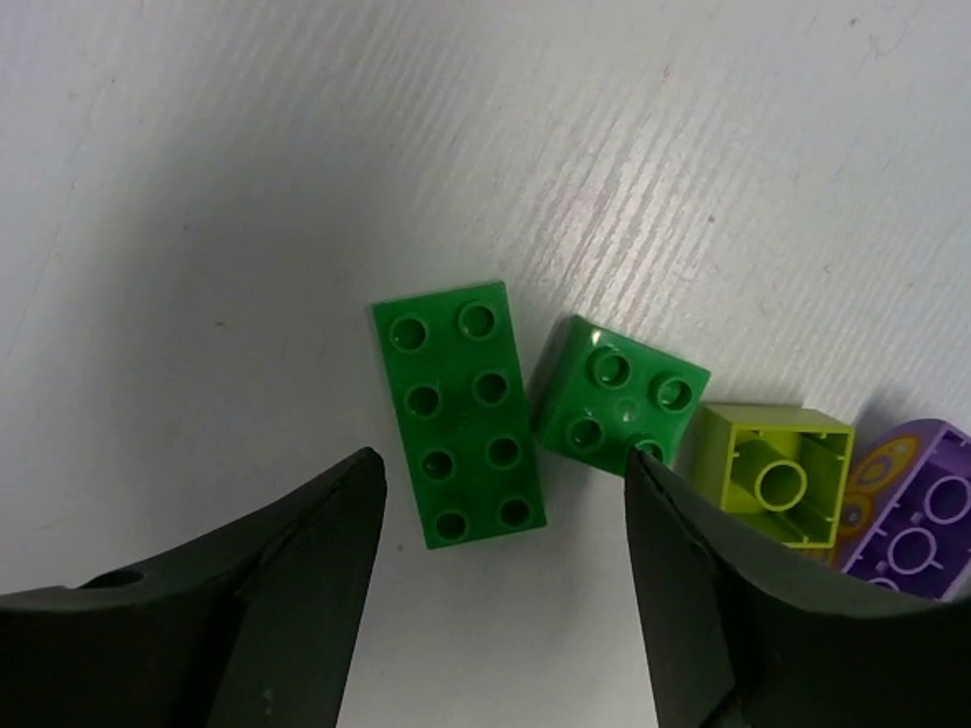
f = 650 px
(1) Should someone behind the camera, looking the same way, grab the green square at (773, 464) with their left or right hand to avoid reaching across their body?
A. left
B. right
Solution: B
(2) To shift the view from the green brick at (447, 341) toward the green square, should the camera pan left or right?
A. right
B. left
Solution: A
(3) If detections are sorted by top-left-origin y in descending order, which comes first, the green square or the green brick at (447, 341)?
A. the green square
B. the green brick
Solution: A
